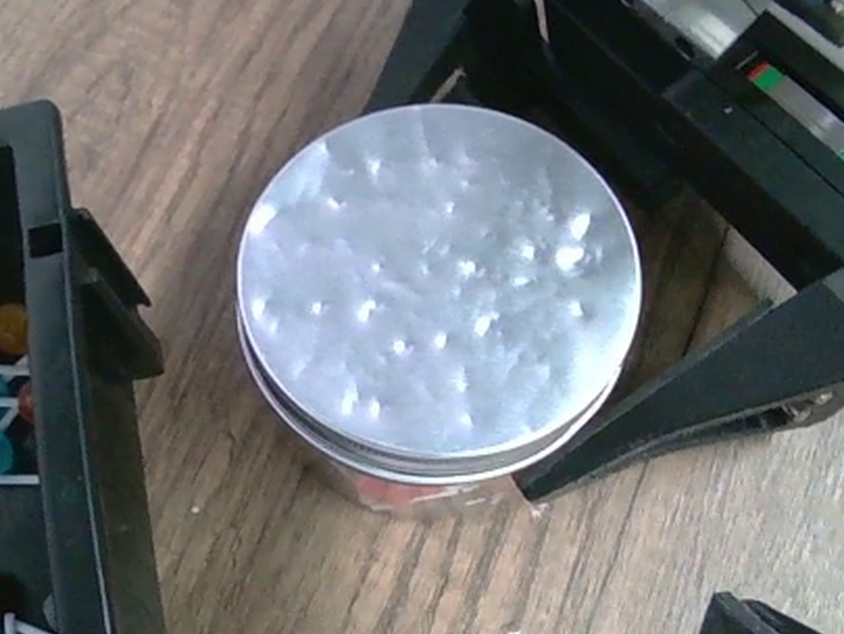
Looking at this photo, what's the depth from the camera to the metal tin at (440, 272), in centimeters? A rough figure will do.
16 centimeters.
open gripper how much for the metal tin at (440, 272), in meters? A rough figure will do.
0.08 meters.
